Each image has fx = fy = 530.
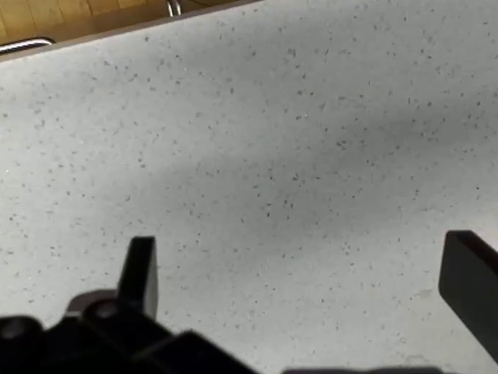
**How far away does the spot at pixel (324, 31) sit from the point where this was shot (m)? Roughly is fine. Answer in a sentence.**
The spot at pixel (324, 31) is at a depth of 0.32 m.

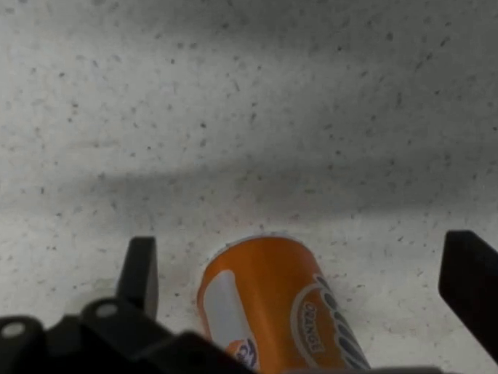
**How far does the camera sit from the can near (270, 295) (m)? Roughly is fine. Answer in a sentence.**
The image puts the can near (270, 295) at a depth of 0.20 m.

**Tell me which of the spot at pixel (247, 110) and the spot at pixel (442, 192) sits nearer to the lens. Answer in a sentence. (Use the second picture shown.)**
Of the spot at pixel (247, 110) and the spot at pixel (442, 192), the shallower in depth is the spot at pixel (247, 110).

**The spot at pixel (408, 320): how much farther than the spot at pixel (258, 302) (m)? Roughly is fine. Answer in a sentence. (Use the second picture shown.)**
Taking the spot at pixel (258, 302) as the reference, the spot at pixel (408, 320) is farther away by 0.09 m.

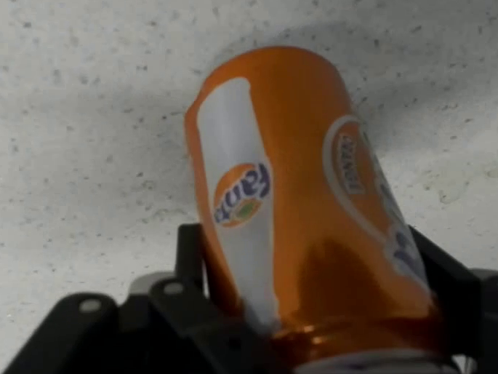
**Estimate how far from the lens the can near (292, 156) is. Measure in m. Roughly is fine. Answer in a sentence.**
The camera sees the can near (292, 156) at a depth of 0.15 m.

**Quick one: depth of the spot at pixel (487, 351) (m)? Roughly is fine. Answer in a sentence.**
The distance from the camera to the spot at pixel (487, 351) is 0.09 m.

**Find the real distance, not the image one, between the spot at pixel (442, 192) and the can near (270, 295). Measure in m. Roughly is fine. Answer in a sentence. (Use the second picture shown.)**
The can near (270, 295) lies at a distance from the spot at pixel (442, 192) of about 0.09 m.

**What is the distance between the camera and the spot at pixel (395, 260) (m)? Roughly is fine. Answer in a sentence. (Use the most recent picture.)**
Seen from the camera, the spot at pixel (395, 260) lies at a depth of 0.13 m.

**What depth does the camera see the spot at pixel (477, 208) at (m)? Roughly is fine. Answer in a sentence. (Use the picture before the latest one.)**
The range from the camera to the spot at pixel (477, 208) is 0.25 m.

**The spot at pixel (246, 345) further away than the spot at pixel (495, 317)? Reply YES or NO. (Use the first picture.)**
YES.

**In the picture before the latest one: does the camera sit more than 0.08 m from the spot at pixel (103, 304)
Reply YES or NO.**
YES.

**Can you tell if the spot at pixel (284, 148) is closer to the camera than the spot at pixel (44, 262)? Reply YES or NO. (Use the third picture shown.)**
YES.

